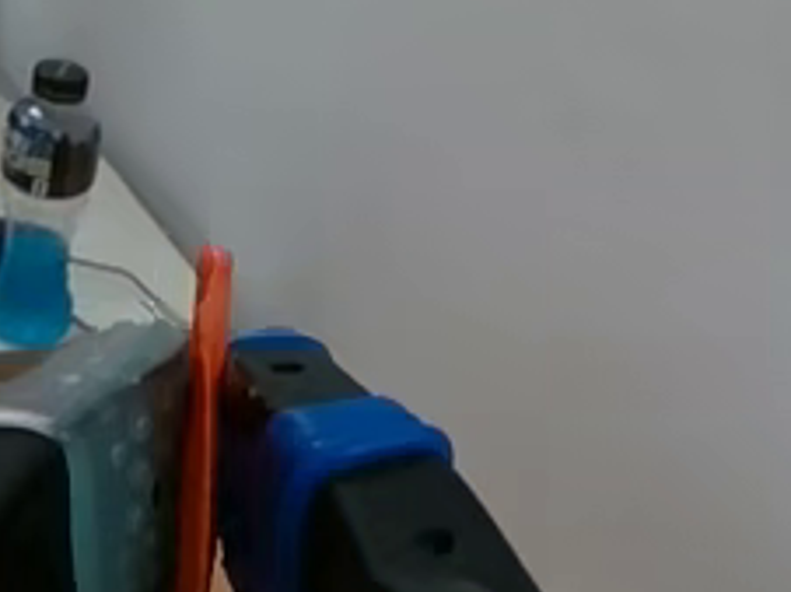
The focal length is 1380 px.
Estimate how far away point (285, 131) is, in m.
1.071
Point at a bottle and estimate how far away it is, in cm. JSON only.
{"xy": [54, 138], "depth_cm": 95.9}
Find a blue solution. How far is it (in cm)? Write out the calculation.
Position in the image: (29, 296)
Edge pixels: (28, 225), (28, 345)
Size in the image = 345 − 225 = 120 px
True size ≈ 9.2 cm
Distance = focal length × true size / size in the image = 1380 × 9.2 / 120 = 105.8 cm
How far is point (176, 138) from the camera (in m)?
1.214
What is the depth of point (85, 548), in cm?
10.6
